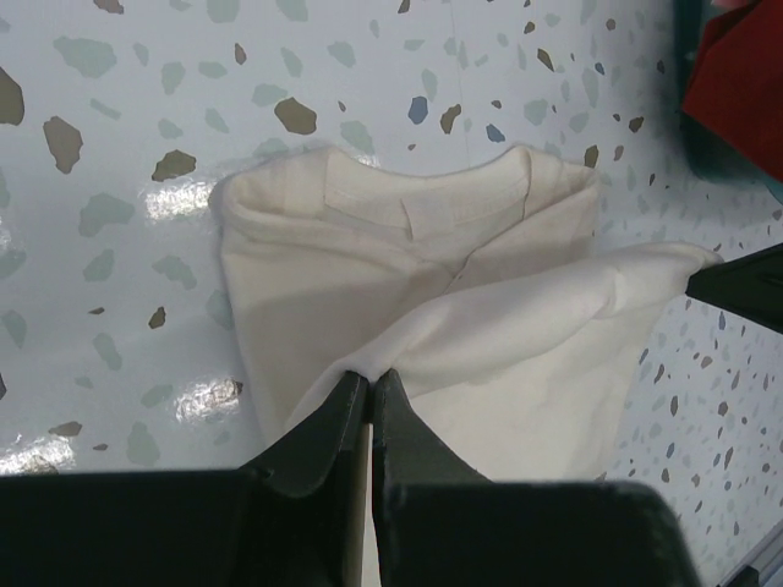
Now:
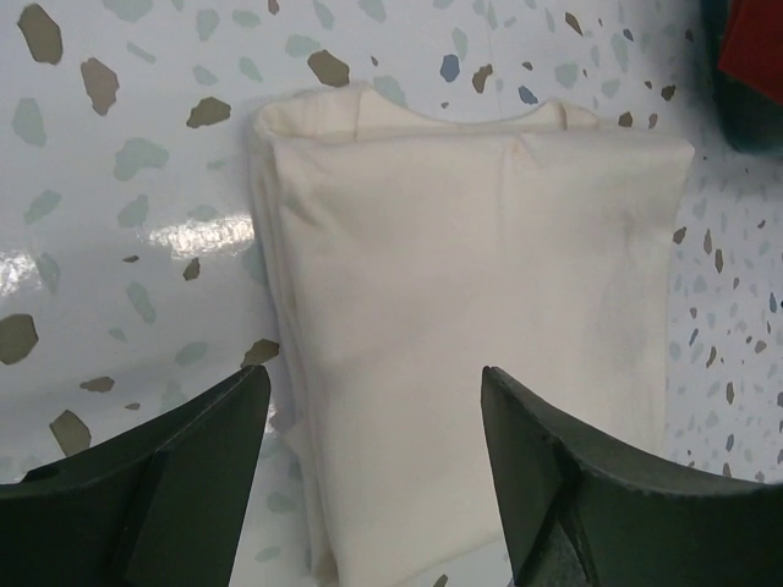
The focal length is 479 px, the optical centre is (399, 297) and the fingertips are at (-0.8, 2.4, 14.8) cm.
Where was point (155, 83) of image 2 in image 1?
[120, 139]
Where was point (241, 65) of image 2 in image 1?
[207, 117]
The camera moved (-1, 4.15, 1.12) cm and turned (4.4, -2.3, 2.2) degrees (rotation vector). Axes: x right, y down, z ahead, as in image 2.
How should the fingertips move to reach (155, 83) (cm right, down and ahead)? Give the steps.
Same point in image 1: (120, 139)
Lens distortion: small
Corrected for the turn = (120, 139) rotated by (-4.4, 2.3, -2.2) degrees = (146, 192)
Disparity in y = 192 - 83 = 109 px
Pixels from centre = 192 - 297 = -105 px
Depth = (focal length × move down - pixels from centre × move ahead) / disparity = (479 × 4.15 - (-105) × 1.12) / 109 = (1987.85 - (-117.6)) / 109 = 2105.45 / 109 = 19.3 cm
Right of the camera ≈ -9.9 cm
Down from the camera ≈ -8.8 cm
Offset = (right, down, depth) - fingertips = (-9.9, -8.8, 19.3) - (-0.8, 2.4, 14.8) = (-9.1, -11.2, 4.5) cm
Would the fingertips close on that exact spot? no
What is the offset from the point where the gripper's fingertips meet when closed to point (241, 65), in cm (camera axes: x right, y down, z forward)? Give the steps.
Same point in image 1: (207, 117)
Lens distortion: small
Corrected for the turn = (207, 117) rotated by (-4.4, 2.3, -2.2) degrees = (228, 167)
Disparity in y = 167 - 65 = 102 px
Pixels from centre = 167 - 297 = -130 px
Depth = (focal length × move down - pixels from centre × move ahead) / disparity = (479 × 4.15 - (-130) × 1.12) / 102 = (1987.85 - (-145.6)) / 102 = 2133.45 / 102 = 20.9 cm
Right of the camera = (x - centre x) × depth / focal length = (241 - 399) × 20.9 / 479 = -6.9 cm
Down from the camera = (y - centre y) × depth / focal length = (65 - 297) × 20.9 / 479 = -10.1 cm
Offset = (right, down, depth) - fingertips = (-6.9, -10.1, 20.9) - (-0.8, 2.4, 14.8) = (-6.1, -12.5, 6.1) cm
Would the fingertips close on that exact spot? no
